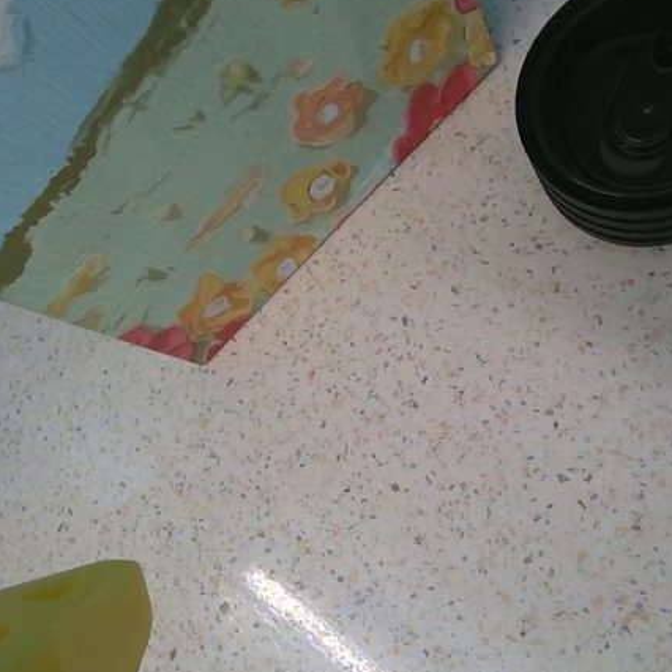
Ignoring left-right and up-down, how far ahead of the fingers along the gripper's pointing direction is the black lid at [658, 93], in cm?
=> roughly 17.0 cm
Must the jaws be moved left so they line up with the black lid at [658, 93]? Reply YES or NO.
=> NO
